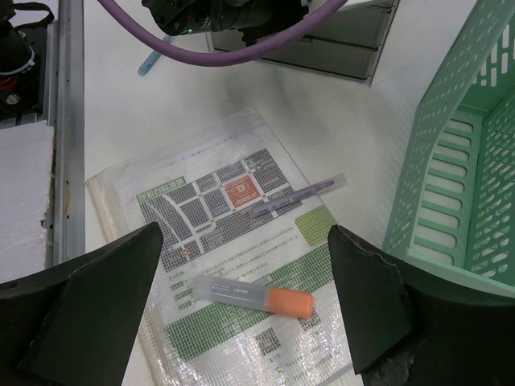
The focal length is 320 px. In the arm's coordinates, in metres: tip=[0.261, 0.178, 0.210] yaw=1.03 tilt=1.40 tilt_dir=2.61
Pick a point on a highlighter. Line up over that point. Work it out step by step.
Highlighter: pixel (249, 295)
Going straight down, the gripper lands at: (253, 304)
Gap right in the picture ≈ -0.004 m
Gap up in the picture ≈ 0.008 m
Picture right, in the arm's axes = (cos(yaw), sin(yaw)) = (cos(1.03), sin(1.03)) = (0.515, 0.857)
Picture up, in the arm's axes = (-sin(yaw), cos(yaw)) = (-0.857, 0.515)
Move = gap right × picture right + gap up × picture up = -0.004 × (0.515, 0.857) + 0.008 × (-0.857, 0.515) = (-0.009, 0.001) m
Goal = tip + move = (0.261, 0.178) + (-0.009, 0.001) = (0.252, 0.179) m
Length of the move = √((-0.009)² + 0.001²) = 0.009 m
Lined up to begin with (within 0.02 m)? 0.009 < 0.02, so yes
